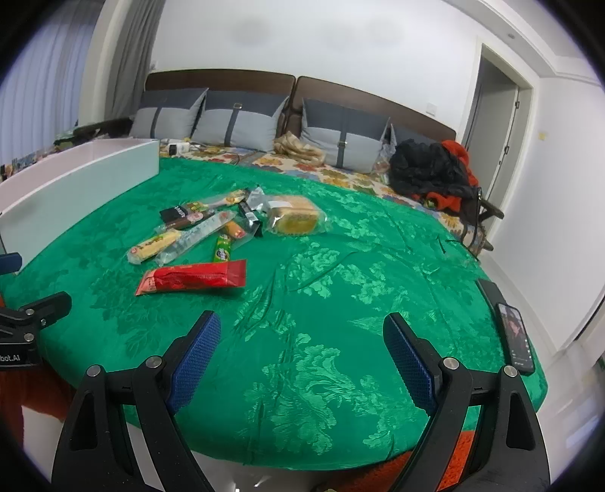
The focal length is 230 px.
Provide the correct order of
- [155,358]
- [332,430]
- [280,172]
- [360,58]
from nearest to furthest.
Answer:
[155,358] < [332,430] < [280,172] < [360,58]

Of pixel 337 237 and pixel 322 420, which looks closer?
pixel 322 420

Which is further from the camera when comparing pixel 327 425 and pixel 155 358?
pixel 327 425

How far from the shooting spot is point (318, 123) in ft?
4.276

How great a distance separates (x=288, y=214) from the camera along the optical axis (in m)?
0.369

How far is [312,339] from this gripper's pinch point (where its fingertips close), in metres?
0.114

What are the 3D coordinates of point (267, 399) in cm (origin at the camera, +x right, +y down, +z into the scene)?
(-2.7, 12.3, 16.3)

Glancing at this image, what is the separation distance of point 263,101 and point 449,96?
4.753 feet

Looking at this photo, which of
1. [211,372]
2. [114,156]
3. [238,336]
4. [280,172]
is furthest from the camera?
[280,172]

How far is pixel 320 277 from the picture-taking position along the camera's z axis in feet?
1.040

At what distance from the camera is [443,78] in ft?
3.915

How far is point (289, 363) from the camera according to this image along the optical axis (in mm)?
198

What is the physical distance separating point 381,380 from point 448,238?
555 millimetres

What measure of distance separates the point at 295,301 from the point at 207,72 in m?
1.831

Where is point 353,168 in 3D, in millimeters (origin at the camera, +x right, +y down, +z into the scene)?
(340, -519, 1379)

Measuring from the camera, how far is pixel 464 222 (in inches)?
42.96

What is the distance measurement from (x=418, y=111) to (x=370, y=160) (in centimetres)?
64.7

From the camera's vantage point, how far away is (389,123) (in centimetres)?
135.1

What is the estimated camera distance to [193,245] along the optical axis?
307 mm

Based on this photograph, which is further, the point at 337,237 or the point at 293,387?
the point at 337,237

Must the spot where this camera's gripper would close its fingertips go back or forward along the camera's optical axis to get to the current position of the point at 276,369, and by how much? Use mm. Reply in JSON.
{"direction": "forward", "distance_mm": 61}

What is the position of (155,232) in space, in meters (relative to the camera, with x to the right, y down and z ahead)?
(-0.232, -0.030, 0.321)

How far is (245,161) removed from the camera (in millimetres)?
1073

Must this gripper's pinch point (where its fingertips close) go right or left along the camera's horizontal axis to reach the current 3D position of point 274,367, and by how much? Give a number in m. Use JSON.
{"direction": "left", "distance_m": 0.024}

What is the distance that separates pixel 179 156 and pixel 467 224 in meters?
1.611

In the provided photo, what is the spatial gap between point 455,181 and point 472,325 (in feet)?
3.720

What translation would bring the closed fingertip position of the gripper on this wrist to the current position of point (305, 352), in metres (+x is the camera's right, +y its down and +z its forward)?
(0.005, 0.063, 0.083)
